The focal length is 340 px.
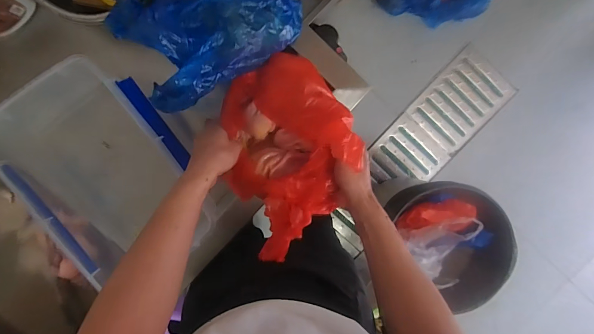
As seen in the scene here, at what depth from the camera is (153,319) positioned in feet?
1.213

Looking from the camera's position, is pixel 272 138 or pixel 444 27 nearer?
pixel 272 138

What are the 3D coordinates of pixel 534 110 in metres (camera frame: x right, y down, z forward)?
(1.091, -0.263, 1.580)

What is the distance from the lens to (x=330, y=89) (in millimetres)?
632

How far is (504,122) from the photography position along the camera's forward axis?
61.46 inches

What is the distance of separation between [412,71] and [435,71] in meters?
0.101

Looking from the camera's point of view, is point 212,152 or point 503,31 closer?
point 212,152

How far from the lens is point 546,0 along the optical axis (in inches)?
58.85

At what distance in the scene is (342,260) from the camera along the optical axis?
2.383 feet

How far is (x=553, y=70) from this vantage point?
1.548m

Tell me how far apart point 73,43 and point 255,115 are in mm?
373

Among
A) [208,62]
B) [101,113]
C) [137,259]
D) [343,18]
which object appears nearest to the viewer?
[137,259]

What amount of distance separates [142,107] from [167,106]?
48mm

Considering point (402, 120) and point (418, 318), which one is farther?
point (402, 120)

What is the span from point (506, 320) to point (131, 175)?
1711 millimetres

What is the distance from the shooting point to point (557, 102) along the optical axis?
5.111ft

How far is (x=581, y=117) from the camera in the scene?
1524 millimetres

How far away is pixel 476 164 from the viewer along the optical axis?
161.3 centimetres

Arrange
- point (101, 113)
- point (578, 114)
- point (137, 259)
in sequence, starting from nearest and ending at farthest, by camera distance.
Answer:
point (137, 259), point (101, 113), point (578, 114)

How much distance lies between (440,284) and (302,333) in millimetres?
904

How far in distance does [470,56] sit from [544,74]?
15.46 inches

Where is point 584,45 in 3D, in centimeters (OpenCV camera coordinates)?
(125.8, -53.2, 150.0)

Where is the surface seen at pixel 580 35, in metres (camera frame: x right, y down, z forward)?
(1.234, -0.574, 1.491)
